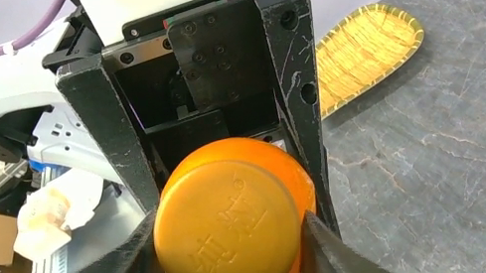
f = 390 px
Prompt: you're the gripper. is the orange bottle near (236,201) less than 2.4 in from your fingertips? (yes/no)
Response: yes

